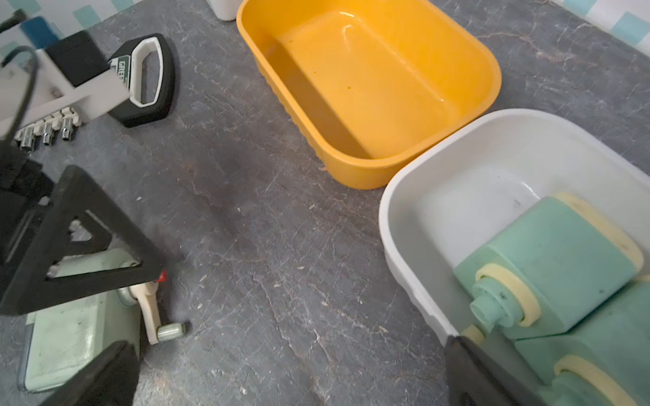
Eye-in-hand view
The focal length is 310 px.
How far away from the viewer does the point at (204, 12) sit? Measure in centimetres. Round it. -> I'd estimate 41cm.
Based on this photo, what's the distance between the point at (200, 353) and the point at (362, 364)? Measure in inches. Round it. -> Somewhere around 5in.
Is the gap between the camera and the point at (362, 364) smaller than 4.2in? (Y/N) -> N
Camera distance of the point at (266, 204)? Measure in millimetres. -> 298mm, roughly.
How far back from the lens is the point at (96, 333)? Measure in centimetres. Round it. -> It's about 20cm away.
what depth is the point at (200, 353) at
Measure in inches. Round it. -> Depth: 10in.
